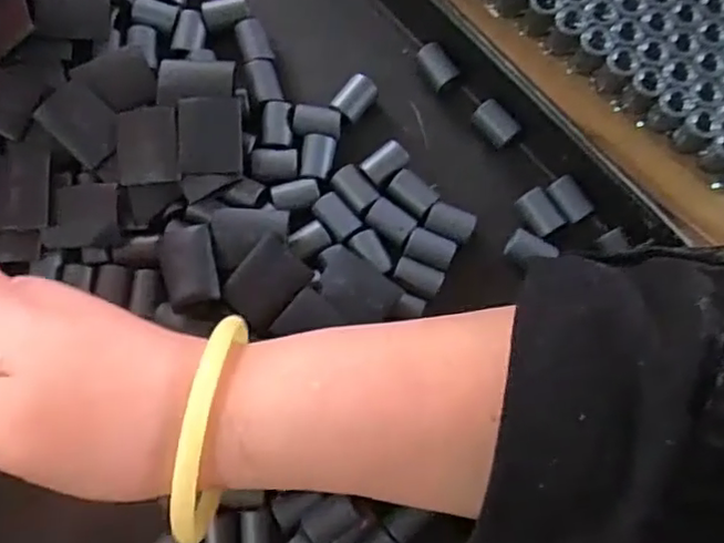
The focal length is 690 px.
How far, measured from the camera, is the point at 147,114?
290mm

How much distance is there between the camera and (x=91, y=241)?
28.8 cm

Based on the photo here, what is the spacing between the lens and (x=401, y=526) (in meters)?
0.272

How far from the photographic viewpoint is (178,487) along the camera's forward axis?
0.195 m

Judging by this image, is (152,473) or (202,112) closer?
(152,473)

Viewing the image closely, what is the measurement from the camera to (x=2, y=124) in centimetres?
28.8

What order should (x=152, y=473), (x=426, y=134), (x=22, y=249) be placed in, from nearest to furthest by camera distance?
(x=152, y=473)
(x=22, y=249)
(x=426, y=134)

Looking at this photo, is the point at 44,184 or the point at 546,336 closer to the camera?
the point at 546,336

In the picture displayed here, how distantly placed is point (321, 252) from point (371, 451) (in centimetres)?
10.7

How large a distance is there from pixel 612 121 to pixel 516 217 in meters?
0.063

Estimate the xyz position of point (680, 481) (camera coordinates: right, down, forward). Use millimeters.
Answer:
(92, 60, 198)

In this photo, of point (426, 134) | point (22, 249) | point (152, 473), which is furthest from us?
point (426, 134)

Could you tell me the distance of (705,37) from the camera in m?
0.298

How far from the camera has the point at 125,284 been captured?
0.940ft

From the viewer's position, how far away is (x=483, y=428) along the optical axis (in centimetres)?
20.2

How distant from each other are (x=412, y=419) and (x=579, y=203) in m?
0.142

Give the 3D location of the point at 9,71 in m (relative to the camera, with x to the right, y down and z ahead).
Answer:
(-0.146, -0.083, 0.290)

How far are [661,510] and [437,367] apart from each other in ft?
0.248

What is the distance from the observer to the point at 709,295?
0.693ft

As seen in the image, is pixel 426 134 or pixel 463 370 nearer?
pixel 463 370

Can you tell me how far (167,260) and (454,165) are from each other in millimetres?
132

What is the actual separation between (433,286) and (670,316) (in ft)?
0.336

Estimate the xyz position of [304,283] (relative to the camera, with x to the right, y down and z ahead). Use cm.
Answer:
(-2.3, 0.5, 27.9)
